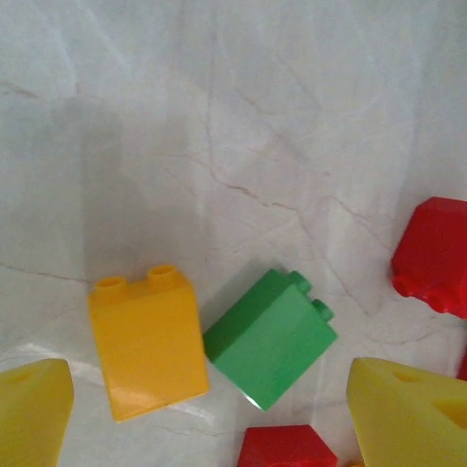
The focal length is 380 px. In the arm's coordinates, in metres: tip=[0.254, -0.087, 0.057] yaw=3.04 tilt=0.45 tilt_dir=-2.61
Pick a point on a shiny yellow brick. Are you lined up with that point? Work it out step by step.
Shiny yellow brick: at (148, 341)
Where the gripper would land: (178, 336)
Error right in the image: about -0.010 m
Error up in the image: about 0.000 m
Image right, in the arm's axes = (cos(yaw), sin(yaw)) = (cos(3.04), sin(3.04)) = (-0.995, 0.101)
Image up, in the arm's axes = (-sin(yaw), cos(yaw)) = (-0.101, -0.995)
Move = error right * image right + error up * image up = -0.010 * (-0.995, 0.101) + 0.000 * (-0.101, -0.995) = (0.010, -0.001) m
Target = tip + move = (0.254, -0.087) + (0.010, -0.001) = (0.264, -0.088) m
Length of the move = sqrt(0.010^2 + (-0.001)^2) = 0.010 m
Lined up (within 0.02 m)? 0.010 < 0.02, so yes
